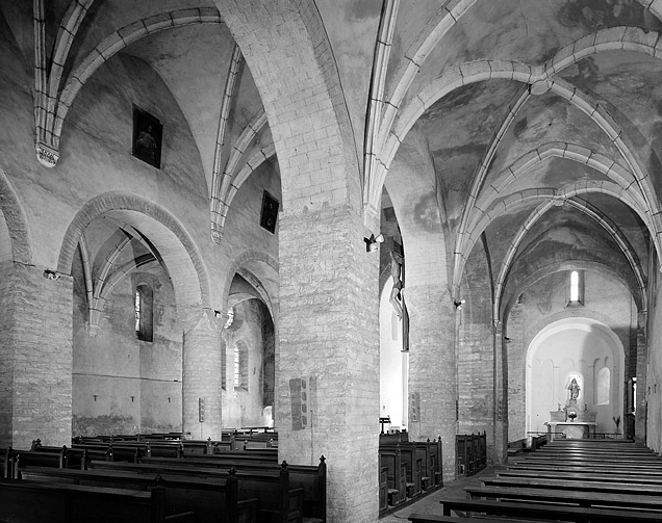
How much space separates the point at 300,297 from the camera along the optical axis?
34.3 feet

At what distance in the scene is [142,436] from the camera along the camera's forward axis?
19748 mm

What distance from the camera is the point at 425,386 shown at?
17100 millimetres

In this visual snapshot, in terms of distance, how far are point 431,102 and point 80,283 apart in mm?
14740

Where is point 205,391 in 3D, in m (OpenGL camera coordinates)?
(-3.31, -3.43, -17.76)

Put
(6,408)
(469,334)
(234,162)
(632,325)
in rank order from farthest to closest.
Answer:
1. (632,325)
2. (469,334)
3. (234,162)
4. (6,408)

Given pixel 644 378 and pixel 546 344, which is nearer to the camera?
pixel 644 378

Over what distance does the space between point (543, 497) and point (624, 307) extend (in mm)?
26883

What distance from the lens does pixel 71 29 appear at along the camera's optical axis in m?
13.4

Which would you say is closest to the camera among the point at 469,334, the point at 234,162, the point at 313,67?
the point at 313,67

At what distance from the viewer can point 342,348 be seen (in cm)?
998

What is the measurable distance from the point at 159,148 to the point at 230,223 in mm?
3551

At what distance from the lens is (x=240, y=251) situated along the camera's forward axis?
65.7 feet

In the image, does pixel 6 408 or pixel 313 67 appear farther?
pixel 6 408

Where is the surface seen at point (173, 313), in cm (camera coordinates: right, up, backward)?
(-650, -215, -2778)

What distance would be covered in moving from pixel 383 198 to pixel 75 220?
12652 millimetres

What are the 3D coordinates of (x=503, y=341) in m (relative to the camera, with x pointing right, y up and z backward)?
(6.58, -3.06, -25.68)

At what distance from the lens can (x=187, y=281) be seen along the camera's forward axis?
59.0 feet

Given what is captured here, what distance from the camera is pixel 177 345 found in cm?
2781

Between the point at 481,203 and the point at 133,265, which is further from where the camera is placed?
the point at 133,265

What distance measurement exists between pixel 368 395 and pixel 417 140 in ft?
25.4

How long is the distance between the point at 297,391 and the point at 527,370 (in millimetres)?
27236

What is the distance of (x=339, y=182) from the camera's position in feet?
34.5
